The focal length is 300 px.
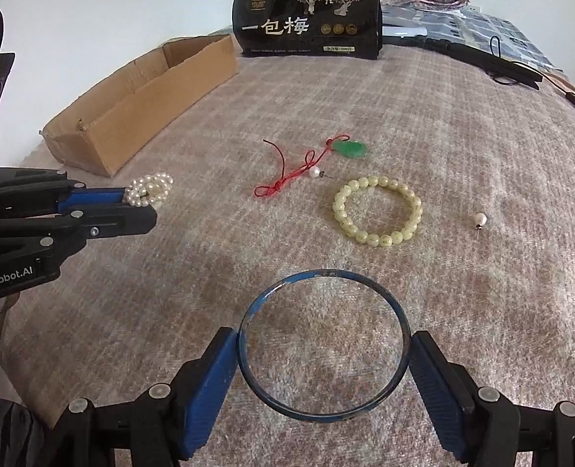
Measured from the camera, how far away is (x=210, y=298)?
170 mm

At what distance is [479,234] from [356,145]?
12.1cm

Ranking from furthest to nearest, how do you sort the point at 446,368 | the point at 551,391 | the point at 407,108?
the point at 407,108 → the point at 551,391 → the point at 446,368

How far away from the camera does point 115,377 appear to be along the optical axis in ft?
0.478

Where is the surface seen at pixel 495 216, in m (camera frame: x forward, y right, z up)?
(0.174, 0.144, 0.014)

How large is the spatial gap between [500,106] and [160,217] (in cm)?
38.4

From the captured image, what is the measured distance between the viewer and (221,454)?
114mm

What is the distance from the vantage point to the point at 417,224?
0.181 m

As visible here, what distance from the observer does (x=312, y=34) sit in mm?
387

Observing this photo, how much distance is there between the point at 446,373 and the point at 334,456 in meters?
0.074

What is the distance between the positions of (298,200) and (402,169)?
84 mm

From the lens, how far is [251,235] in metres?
0.194

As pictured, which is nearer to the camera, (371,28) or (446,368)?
(446,368)

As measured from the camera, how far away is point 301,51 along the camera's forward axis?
0.414 metres

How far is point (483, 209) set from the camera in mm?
179

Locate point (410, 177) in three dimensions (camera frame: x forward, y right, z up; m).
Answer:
(0.209, 0.091, 0.043)

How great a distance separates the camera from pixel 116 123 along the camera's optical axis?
0.253 m

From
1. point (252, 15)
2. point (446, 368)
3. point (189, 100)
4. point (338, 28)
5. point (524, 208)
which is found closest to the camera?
point (446, 368)

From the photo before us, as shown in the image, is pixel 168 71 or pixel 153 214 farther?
pixel 168 71

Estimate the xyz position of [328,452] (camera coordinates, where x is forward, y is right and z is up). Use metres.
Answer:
(0.110, 0.016, -0.099)

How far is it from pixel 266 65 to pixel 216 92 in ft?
0.328

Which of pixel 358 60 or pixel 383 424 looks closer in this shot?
pixel 383 424

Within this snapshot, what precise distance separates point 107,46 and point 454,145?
2.397 feet
